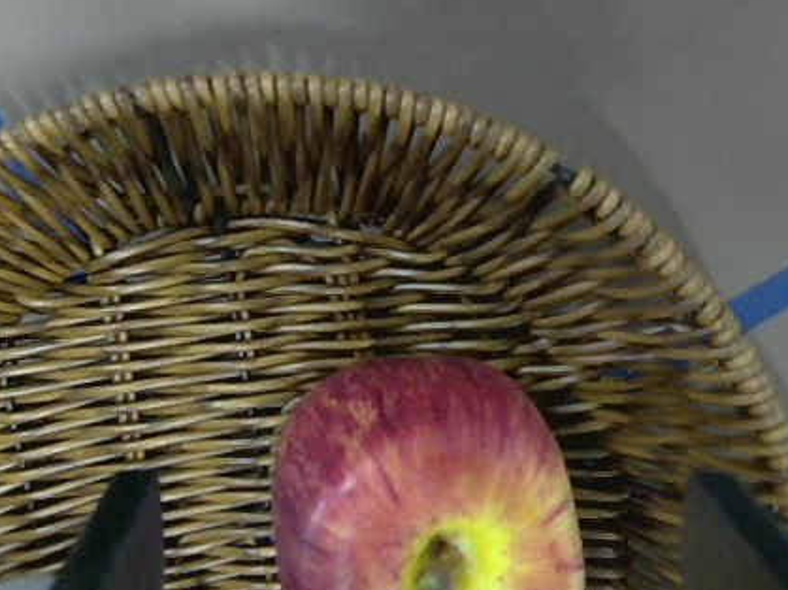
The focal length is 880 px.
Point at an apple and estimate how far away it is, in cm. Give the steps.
Position in the image: (425, 513)
Opposite edges: (272, 510), (574, 510)
Apparent span = 574 - 272 = 302 px
Real span ~ 6.7 cm
Depth = focal length * real span / apparent span = 880 * 6.7 / 302 = 19.5 cm
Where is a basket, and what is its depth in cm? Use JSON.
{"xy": [289, 164], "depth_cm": 21.0}
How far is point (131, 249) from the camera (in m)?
0.227
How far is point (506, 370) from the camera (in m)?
0.236
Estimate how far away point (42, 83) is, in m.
0.233
